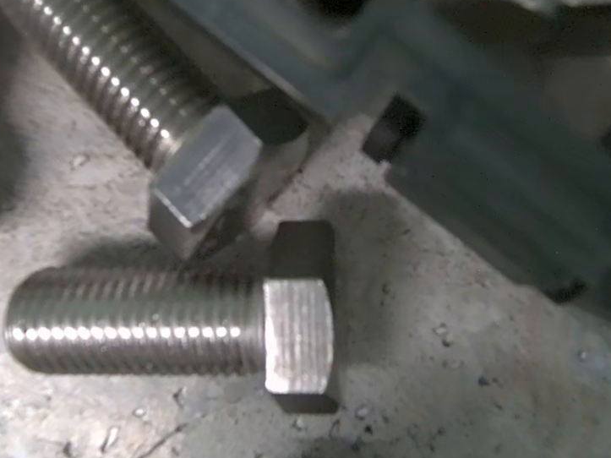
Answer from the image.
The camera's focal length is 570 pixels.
Of point (414, 372) and point (297, 383), the shallower in depth is point (297, 383).
By my estimate, point (273, 272) is 0.07m from the camera.
In this photo, of point (319, 342) and point (404, 353), the one closer to the camera is point (319, 342).
Looking through the camera, point (56, 433) is about 0.10m away.
Along the camera's viewing axis, point (9, 262) is 0.10m out.
Measured in 3D, the distance from point (9, 262) to point (414, 372) is 0.07m.
